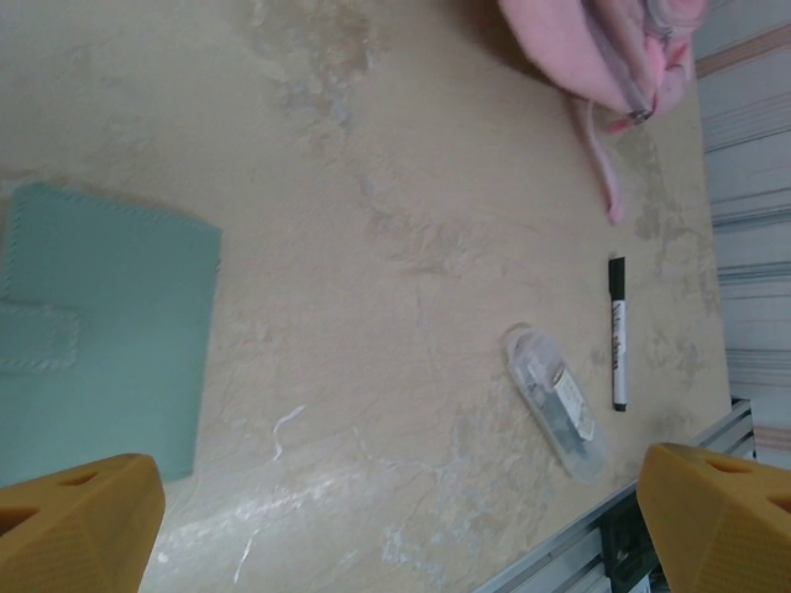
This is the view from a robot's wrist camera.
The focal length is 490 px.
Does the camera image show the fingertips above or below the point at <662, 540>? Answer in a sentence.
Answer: In the camera image, the fingertips are above the point at <662, 540>.
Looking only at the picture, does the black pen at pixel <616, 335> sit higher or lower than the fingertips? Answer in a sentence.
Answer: In the picture, the black pen at pixel <616, 335> appears higher than the fingertips.
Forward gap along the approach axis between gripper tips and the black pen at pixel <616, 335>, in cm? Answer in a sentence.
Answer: Looking down the gripper's axis, the fingertips are behind the black pen at pixel <616, 335> by 31.9 centimeters.
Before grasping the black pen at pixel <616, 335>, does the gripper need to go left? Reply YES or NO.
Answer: NO
